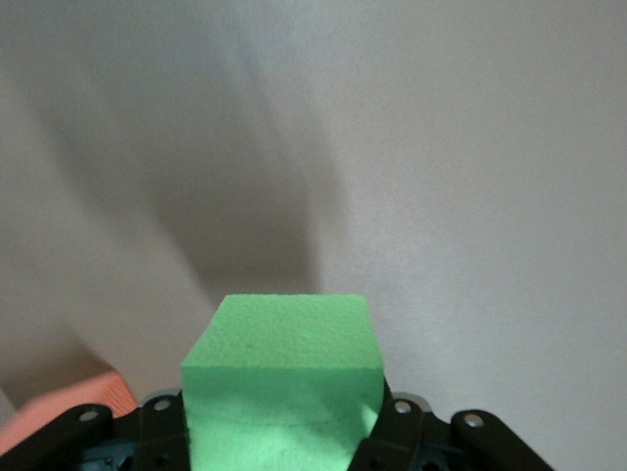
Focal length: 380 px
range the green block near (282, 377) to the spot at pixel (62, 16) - 20.7 cm
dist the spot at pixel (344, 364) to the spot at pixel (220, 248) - 13.2 cm
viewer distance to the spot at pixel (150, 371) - 24.1 cm
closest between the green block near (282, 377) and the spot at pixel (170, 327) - the green block near (282, 377)
